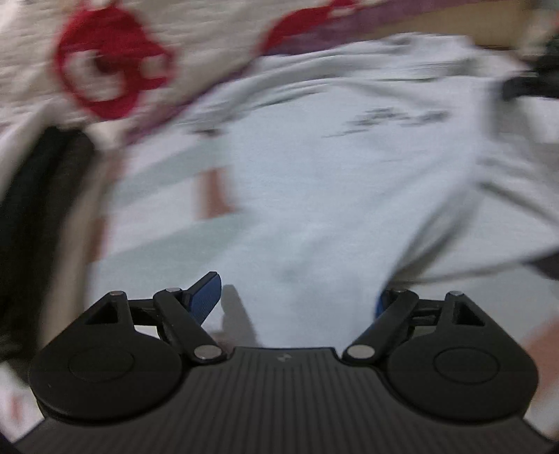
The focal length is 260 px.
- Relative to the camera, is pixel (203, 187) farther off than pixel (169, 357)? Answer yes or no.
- yes
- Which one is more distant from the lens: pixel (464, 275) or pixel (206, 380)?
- pixel (464, 275)
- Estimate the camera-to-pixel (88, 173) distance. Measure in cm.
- about 29 cm
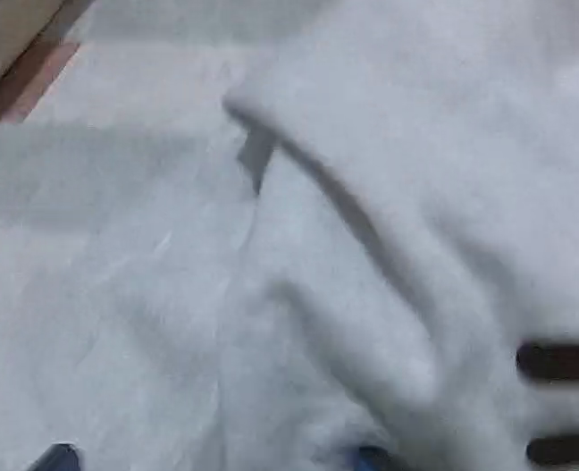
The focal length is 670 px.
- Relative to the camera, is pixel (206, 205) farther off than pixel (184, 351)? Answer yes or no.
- yes
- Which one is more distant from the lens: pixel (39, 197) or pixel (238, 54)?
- pixel (238, 54)
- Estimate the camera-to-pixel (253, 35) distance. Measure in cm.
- about 35 cm
